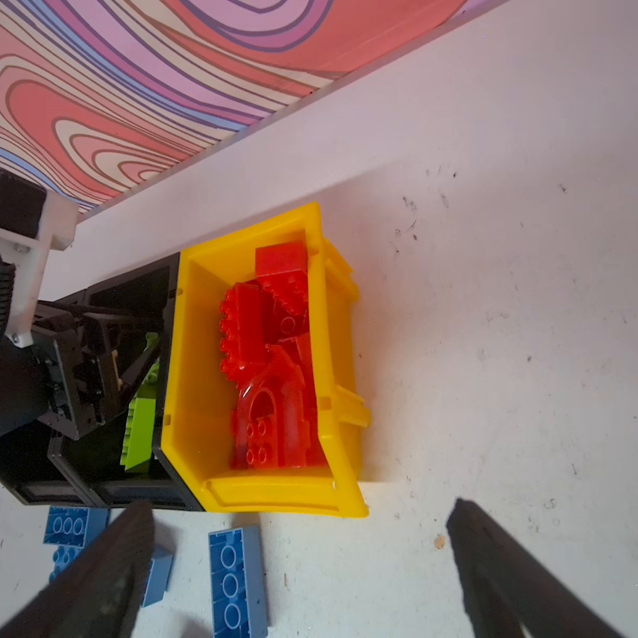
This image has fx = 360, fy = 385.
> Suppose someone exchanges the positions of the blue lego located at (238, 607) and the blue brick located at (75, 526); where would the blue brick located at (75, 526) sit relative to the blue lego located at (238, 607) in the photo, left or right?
right
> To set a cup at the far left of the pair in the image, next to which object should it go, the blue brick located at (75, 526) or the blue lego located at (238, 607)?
the blue brick
